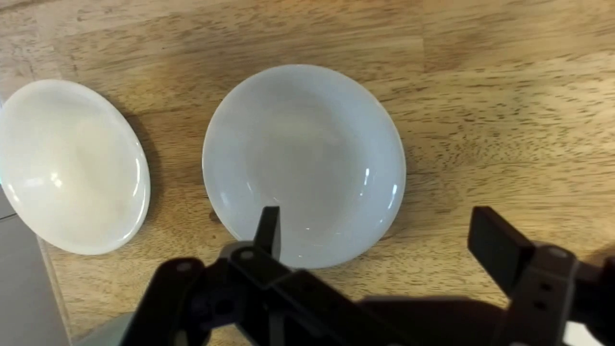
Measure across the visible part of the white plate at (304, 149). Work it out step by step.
True size ≈ 13.6 cm
Edge pixels: (213, 116), (396, 213)
Size in pixels = sqrt((396 - 213)^2 + (213 - 116)^2) = 207 px
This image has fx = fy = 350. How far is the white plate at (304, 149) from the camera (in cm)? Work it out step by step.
Depth = focal length * true size / size in pixels = 350 * 13.6 / 207 = 23.0 cm
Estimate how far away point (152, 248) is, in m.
0.313
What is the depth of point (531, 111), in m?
0.224
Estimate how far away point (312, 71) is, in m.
0.219
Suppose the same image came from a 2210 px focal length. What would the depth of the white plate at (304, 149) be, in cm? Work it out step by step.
Depth = focal length * true size / size in pixels = 2210 * 13.6 / 207 = 145.2 cm
